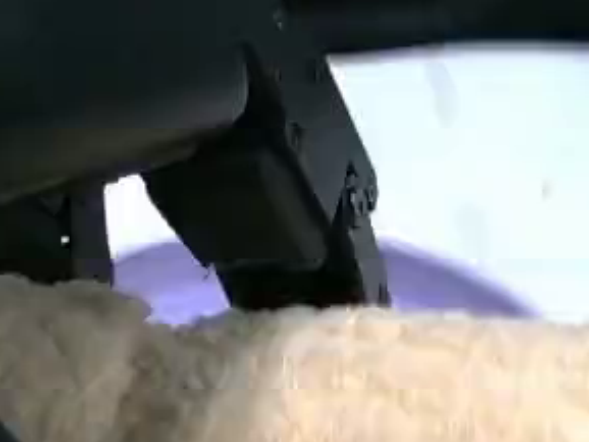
1. Report the point-to-point distance between the spot at pixel 575,206 and the spot at pixel 477,282. In centimetres, please. Use a full sentence.
The actual distance between the spot at pixel 575,206 and the spot at pixel 477,282 is close to 10.1 cm.
2. How far do you reckon the spot at pixel 471,190 is from the spot at pixel 398,263? In centimetres, please. Use a full sentence.
The estimated distance from the spot at pixel 398,263 to the spot at pixel 471,190 is 9.2 cm.
3. Depth to the spot at pixel 516,153, please. In centimetres, please. Use a full sentence.
The spot at pixel 516,153 sits 39.1 cm from the camera.
4. Find the distance between the spot at pixel 392,115 and the camera. In centimetres, please. Use a full sentence.
The camera is separated from the spot at pixel 392,115 by 42.2 cm.
